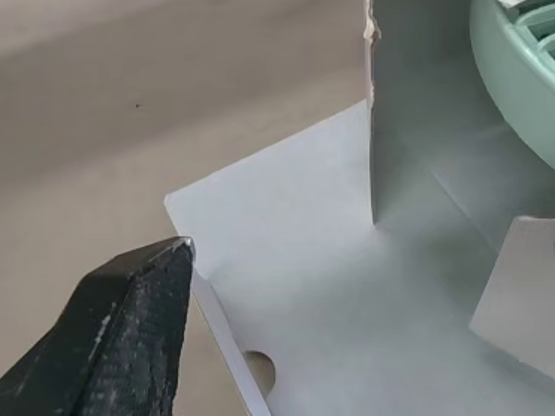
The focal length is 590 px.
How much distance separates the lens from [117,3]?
26.8cm

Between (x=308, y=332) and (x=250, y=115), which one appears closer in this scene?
(x=308, y=332)

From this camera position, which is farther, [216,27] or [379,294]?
[216,27]

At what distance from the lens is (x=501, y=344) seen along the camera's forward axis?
0.506ft

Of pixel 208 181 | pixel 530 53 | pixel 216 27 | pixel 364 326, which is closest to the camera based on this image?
pixel 530 53

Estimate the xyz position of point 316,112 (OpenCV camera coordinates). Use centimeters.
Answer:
(1.5, -3.5, 21.7)

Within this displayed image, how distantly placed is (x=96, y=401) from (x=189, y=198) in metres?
0.144

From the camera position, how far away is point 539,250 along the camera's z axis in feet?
0.366

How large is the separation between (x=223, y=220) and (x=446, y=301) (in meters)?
0.076

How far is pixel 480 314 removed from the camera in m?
0.155

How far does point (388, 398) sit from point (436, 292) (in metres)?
0.034

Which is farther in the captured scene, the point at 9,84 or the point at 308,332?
the point at 9,84

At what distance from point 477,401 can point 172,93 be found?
0.512 ft

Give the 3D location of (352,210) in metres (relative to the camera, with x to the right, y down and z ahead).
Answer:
(0.025, 0.001, 0.192)

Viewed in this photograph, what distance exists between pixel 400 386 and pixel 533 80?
89 millimetres

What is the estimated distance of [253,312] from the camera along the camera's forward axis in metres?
0.180

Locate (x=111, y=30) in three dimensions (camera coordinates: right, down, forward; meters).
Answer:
(-0.071, -0.076, 0.259)

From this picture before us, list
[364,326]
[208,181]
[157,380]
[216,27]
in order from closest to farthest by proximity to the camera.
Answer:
[157,380] < [364,326] < [208,181] < [216,27]

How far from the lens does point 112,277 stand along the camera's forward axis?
7.8 centimetres

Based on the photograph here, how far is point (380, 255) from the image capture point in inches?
7.18

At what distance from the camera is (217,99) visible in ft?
0.747

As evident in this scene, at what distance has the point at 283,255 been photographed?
188mm
